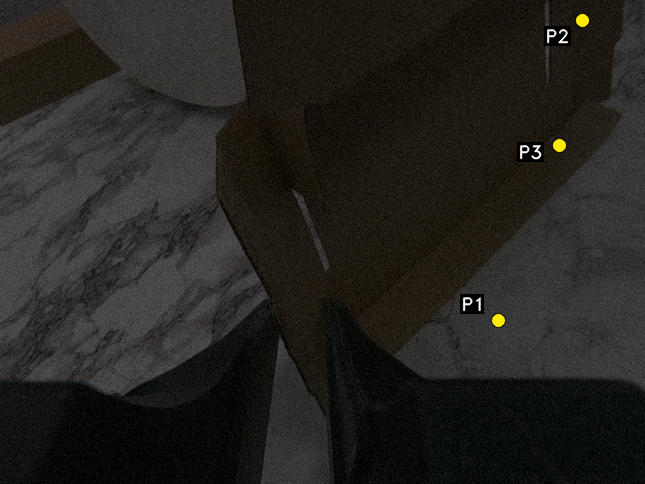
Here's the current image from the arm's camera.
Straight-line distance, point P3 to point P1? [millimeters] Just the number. 138
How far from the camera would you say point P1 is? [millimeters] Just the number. 219
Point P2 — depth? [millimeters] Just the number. 261
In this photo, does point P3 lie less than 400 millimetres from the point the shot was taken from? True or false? True
